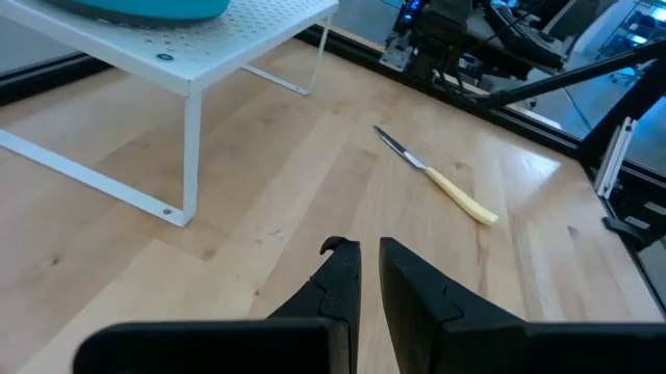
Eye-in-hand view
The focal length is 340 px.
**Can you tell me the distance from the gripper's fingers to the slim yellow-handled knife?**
About 33.9 centimetres.

